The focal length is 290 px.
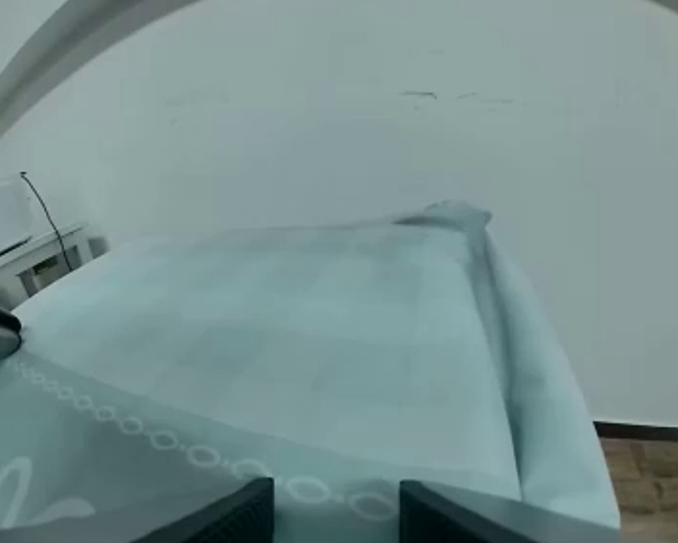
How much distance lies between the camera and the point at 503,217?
650mm

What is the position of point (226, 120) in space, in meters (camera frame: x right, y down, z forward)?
(-0.293, -0.412, 0.741)

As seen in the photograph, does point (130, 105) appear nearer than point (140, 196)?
Yes

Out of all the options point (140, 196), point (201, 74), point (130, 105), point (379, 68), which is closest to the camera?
point (379, 68)

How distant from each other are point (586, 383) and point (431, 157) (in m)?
0.82

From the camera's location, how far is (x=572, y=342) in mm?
690

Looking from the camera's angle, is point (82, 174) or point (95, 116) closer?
point (95, 116)

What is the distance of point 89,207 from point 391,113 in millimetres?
1175

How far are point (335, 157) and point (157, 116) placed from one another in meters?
0.57

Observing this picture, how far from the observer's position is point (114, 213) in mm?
969

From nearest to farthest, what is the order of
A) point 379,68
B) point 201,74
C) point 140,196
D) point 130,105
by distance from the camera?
point 379,68 < point 201,74 < point 130,105 < point 140,196

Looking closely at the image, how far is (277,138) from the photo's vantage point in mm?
729

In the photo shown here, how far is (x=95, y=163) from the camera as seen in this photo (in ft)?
2.97

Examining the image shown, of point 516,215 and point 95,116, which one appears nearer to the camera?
point 516,215

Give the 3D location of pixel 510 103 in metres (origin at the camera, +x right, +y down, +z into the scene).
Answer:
(0.362, -0.375, 0.560)

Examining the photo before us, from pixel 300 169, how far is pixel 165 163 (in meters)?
0.46

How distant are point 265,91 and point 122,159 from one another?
0.58 metres

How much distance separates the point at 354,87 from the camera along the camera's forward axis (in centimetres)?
63.9

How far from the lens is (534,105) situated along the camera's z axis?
21.46 inches

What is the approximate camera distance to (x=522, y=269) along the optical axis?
672mm

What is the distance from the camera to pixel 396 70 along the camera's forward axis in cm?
60.1

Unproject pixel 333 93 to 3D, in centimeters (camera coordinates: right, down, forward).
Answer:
(-1.2, -41.7, 65.6)

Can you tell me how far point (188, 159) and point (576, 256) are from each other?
42.50 inches
